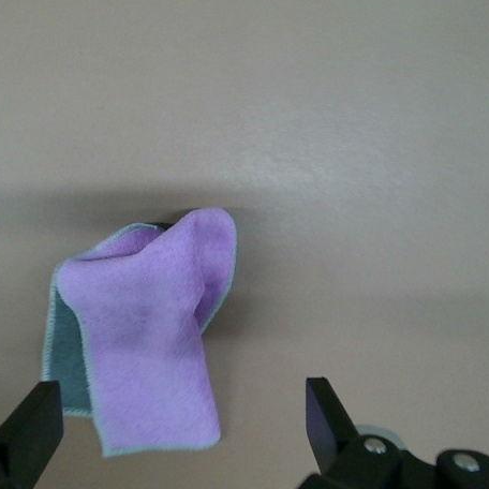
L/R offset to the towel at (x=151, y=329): left by 3.1 cm
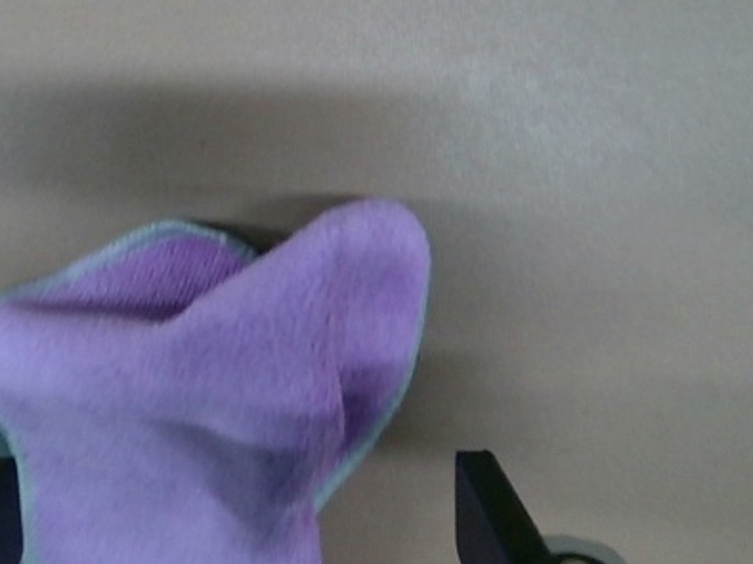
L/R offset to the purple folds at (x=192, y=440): left by 1.4 cm
